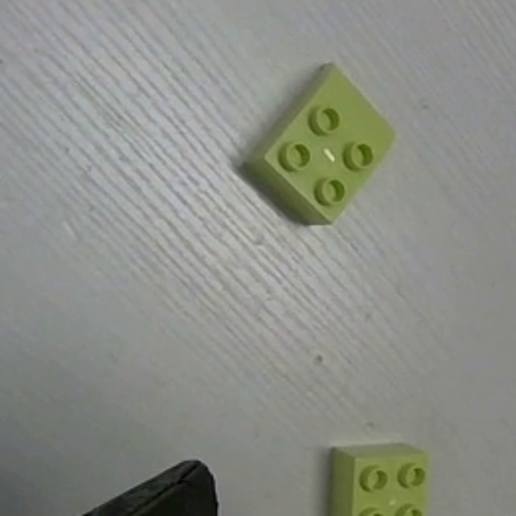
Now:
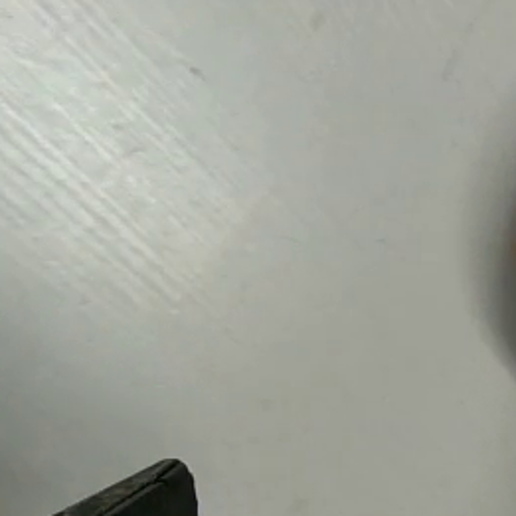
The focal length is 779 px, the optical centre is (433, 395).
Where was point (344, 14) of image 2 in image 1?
out of view
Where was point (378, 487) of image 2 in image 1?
out of view
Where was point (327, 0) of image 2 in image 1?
out of view
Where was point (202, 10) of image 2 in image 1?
out of view
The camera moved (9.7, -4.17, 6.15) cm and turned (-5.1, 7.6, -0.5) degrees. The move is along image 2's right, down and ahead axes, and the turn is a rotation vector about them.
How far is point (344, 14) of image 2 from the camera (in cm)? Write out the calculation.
Same point in image 1: out of view, so can't triangulate
Depth by eye ≈ 28.8 cm
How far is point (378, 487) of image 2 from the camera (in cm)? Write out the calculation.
Same point in image 1: out of view, so can't triangulate
Depth by eye ≈ 35.5 cm
